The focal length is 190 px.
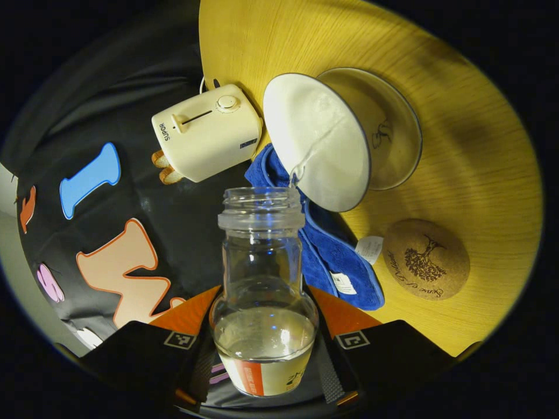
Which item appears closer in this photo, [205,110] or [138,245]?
[205,110]

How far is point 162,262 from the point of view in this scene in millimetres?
394

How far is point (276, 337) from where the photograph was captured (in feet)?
0.242

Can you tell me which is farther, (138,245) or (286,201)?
(138,245)

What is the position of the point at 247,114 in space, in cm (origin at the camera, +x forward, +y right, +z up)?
(26.1, -4.8, 17.3)

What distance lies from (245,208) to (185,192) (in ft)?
1.343

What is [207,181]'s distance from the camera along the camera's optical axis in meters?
0.449

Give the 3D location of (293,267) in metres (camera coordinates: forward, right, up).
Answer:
(0.094, 0.008, -0.035)

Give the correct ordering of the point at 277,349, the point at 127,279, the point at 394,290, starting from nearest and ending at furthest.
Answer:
the point at 277,349 < the point at 394,290 < the point at 127,279

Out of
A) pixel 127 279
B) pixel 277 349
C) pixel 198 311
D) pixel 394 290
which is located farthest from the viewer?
pixel 127 279

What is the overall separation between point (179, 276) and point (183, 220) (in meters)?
0.171

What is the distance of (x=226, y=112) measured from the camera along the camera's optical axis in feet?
0.812

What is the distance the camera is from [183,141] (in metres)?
0.238

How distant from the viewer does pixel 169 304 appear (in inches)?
15.16

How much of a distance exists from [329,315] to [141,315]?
563mm

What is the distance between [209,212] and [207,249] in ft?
0.353

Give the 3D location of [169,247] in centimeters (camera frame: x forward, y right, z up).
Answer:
(40.7, -28.1, -10.9)

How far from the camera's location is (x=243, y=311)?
0.278ft

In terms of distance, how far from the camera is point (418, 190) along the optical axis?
12.9cm

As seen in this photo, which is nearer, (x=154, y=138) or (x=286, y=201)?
(x=286, y=201)

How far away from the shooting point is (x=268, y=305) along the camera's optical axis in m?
0.086

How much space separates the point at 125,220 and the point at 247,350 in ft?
1.616

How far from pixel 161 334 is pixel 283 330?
0.064 metres
